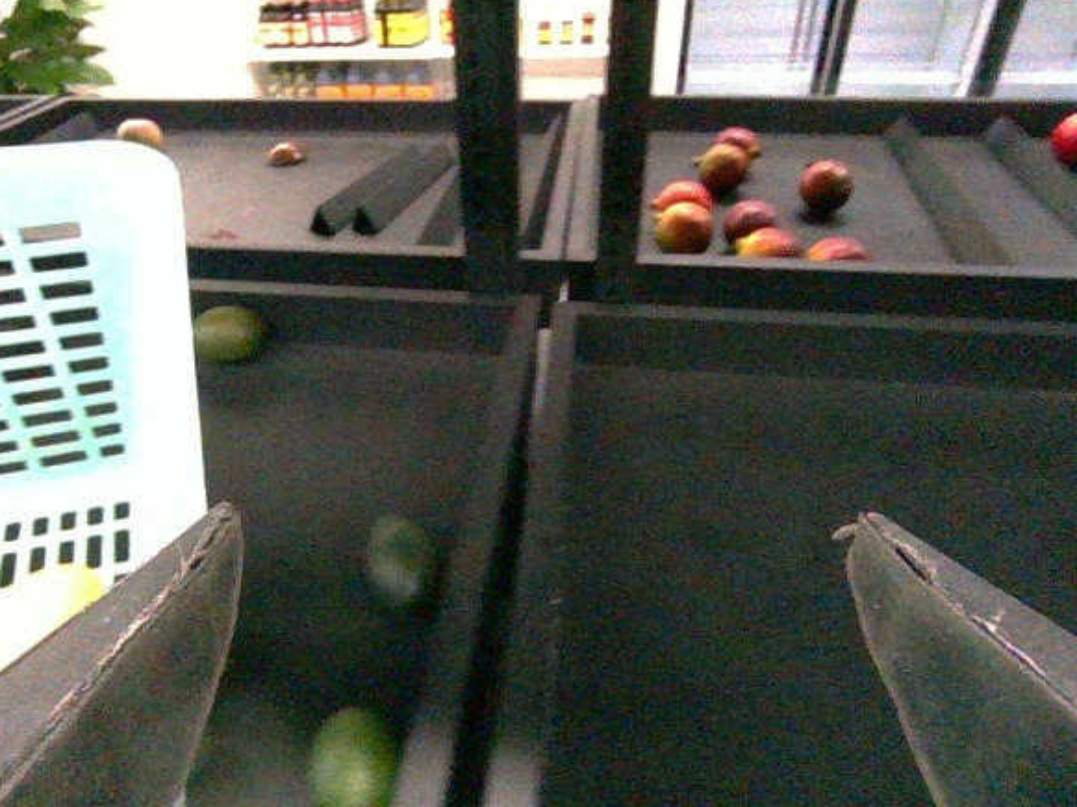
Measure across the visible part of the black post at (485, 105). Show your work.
Physical size ≈ 6.0 cm
Endpoints: (456, 105), (517, 105)
Apparent size = 517 - 456 = 61 px
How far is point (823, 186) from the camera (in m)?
1.094
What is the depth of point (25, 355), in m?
0.359
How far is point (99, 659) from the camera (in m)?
0.070
